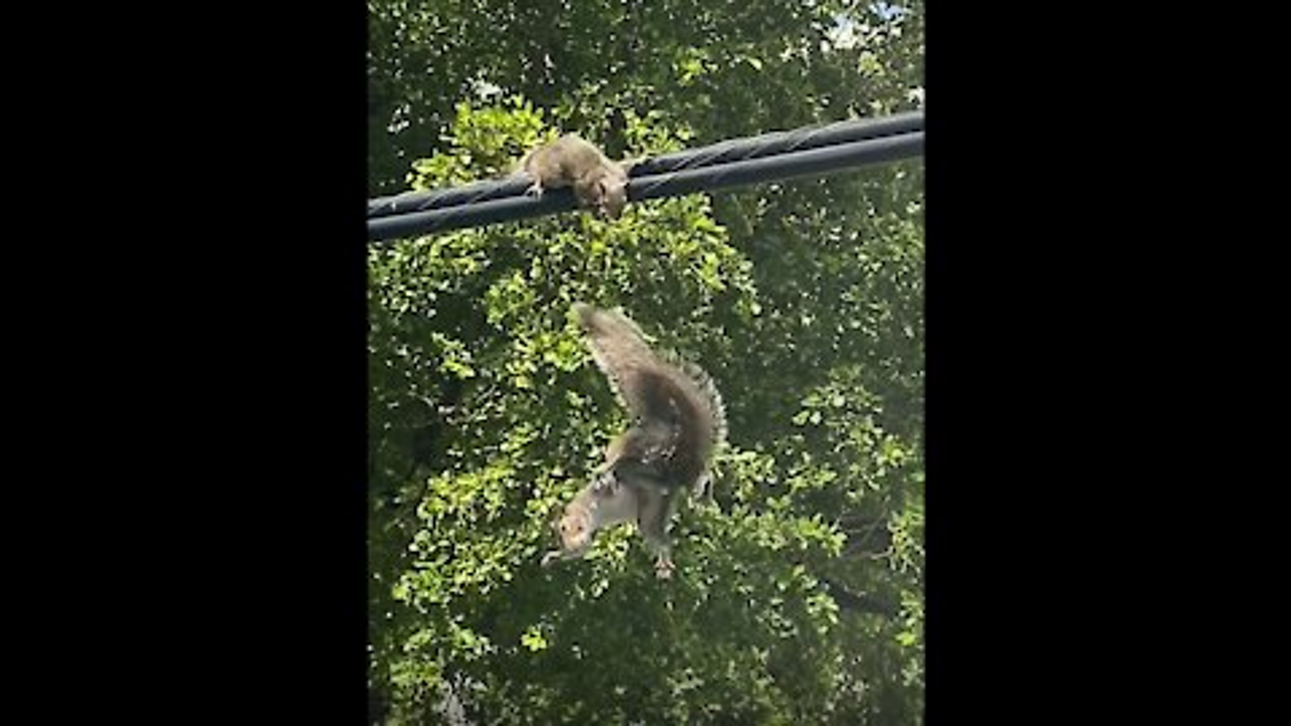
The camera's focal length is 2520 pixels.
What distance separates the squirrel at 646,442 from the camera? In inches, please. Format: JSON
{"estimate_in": 142.3}
